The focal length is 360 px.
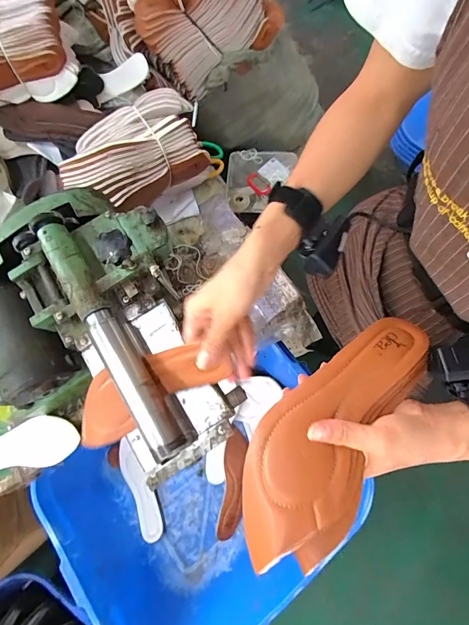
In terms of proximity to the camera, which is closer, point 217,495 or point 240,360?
point 240,360

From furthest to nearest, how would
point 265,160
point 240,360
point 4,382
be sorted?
point 265,160
point 4,382
point 240,360

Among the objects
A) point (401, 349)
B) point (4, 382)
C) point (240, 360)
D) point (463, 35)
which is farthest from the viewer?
point (4, 382)

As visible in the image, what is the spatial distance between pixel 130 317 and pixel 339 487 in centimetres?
31.1

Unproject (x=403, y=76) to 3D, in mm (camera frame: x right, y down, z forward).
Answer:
(157, -220, 307)

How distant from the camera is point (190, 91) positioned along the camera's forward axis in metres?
0.894

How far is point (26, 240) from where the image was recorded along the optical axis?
0.474 meters

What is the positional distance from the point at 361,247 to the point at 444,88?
0.802 feet

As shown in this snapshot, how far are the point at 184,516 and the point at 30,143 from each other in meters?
0.895

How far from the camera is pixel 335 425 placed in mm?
289

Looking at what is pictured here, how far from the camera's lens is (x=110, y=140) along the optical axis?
2.358 feet

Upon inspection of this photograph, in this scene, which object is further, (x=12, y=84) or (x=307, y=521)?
(x=12, y=84)

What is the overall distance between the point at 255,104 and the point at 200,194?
51.3 centimetres

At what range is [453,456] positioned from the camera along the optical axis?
0.291 metres

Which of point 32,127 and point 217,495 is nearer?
point 32,127

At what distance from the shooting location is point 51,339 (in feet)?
1.680

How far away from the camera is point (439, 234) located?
0.919 ft

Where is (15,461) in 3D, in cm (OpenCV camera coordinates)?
(-36.1, 24.3, 65.7)

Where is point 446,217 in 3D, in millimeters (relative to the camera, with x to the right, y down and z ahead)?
(165, -74, 264)

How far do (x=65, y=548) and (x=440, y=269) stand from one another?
0.837 meters

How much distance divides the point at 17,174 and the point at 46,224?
478 millimetres

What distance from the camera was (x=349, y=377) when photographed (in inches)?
12.44

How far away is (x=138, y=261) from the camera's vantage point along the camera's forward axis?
17.38 inches
